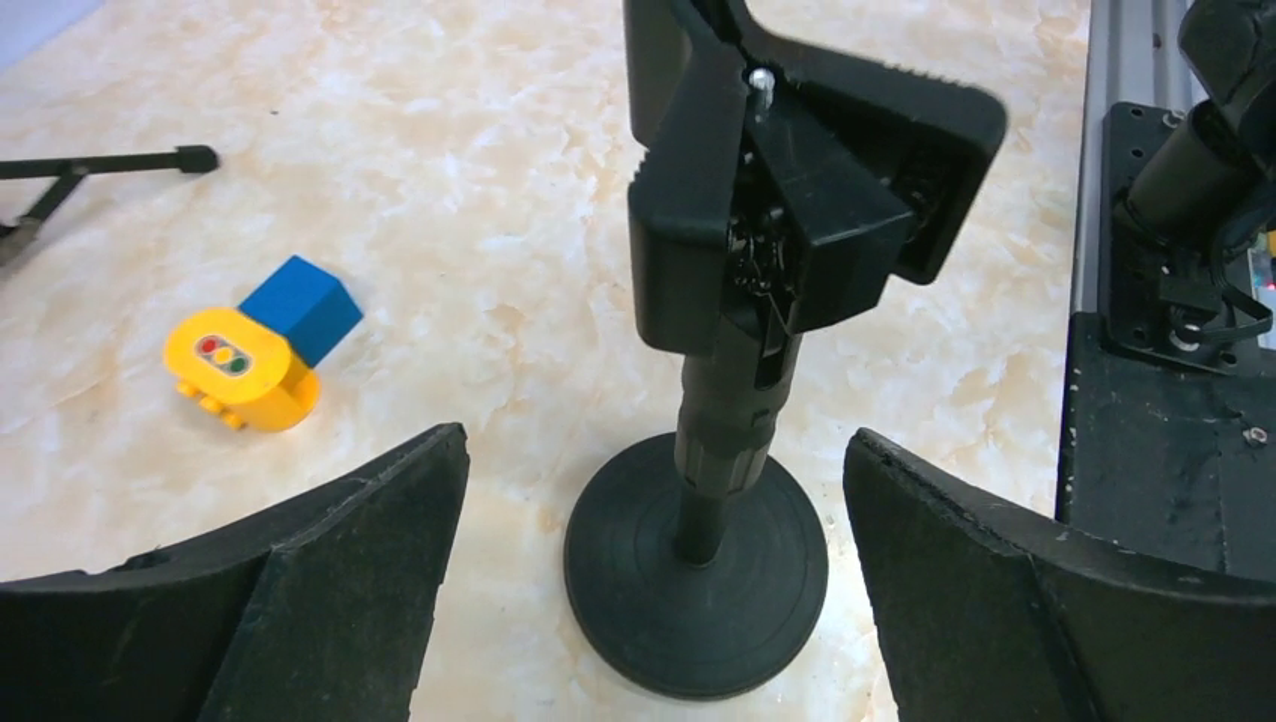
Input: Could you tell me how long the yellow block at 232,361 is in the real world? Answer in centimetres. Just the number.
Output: 7
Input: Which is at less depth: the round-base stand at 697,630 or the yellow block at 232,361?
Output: round-base stand
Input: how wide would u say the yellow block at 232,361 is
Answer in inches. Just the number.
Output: 2
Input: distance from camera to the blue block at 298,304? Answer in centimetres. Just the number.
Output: 31
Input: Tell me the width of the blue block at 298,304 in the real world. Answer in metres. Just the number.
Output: 0.04
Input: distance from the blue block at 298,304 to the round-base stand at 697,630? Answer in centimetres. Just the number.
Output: 23
